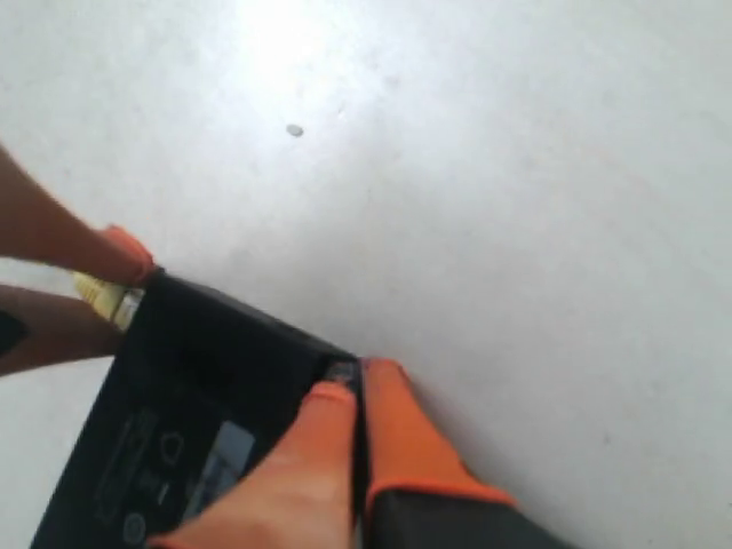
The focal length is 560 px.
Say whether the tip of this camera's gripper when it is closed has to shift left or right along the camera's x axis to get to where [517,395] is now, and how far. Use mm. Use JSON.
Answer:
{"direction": "right", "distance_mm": 33}

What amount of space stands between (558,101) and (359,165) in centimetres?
5.1

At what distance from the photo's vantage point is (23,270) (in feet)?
0.672

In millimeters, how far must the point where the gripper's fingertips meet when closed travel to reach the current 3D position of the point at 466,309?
31

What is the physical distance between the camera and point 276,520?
0.206ft

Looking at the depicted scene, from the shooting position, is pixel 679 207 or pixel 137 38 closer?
pixel 679 207

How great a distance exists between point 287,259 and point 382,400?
66 mm

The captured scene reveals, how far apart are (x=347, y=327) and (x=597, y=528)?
0.068 metres

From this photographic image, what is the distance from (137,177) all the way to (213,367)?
3.49 inches

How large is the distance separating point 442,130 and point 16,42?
196 mm

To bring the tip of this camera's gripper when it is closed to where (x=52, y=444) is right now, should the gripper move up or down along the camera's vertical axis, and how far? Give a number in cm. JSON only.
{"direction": "down", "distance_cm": 3.1}

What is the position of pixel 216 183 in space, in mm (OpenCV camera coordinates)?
(-45, -20, 170)

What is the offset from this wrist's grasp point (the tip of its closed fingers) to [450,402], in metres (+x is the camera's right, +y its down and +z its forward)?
(0.019, 0.002, 0.006)

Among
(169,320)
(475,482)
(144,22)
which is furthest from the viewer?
(144,22)

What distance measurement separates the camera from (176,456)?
0.125 m

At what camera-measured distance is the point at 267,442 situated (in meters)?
0.116

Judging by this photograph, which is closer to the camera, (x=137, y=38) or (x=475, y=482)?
(x=475, y=482)

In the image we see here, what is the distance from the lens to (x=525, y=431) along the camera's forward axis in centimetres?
11.8

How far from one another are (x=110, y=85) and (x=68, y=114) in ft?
0.074

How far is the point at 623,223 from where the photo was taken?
0.117 metres

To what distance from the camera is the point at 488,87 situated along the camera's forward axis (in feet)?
0.444

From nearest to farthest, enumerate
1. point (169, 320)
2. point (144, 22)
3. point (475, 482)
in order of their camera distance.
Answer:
point (475, 482) < point (169, 320) < point (144, 22)

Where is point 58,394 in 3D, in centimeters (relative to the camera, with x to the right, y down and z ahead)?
(-10.0, 4.7, 18.6)

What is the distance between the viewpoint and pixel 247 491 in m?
0.070

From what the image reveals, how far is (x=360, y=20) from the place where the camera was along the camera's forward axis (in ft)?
0.512

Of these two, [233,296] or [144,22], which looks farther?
[144,22]

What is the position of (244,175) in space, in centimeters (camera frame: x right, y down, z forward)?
(-3.6, -2.1, 16.5)
